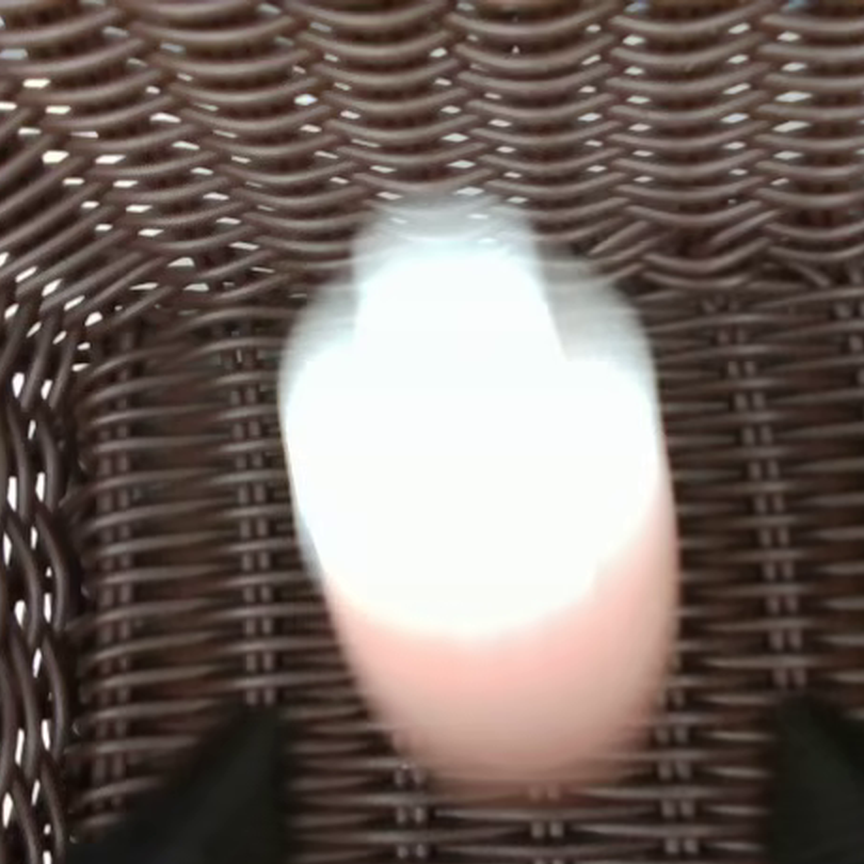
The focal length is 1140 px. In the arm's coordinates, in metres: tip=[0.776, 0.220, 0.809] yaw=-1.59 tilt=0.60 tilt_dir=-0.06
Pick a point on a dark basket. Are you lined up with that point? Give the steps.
Dark basket: at (832, 192)
Spot straight below the gripper: (504, 715)
Error right in the picture ≈ 0.054 m
Error up in the picture ≈ 0.085 m
Picture right, in the arm's axes = (cos(yaw), sin(yaw)) = (cos(-1.59), sin(-1.59)) = (-0.019, -1.000)
Picture up, in the arm's axes = (-sin(yaw), cos(yaw)) = (1.000, -0.019)
Move = error right × picture right + error up × picture up = 0.054 × (-0.019, -1.000) + 0.085 × (1.000, -0.019) = (0.084, -0.056) m
Target = tip + move = (0.776, 0.220) + (0.084, -0.056) = (0.860, 0.164) m
Distance to move = √(0.084² + (-0.056)²) = 0.101 m
Lined up (within 0.02 m)? 0.101 ≥ 0.02, so no
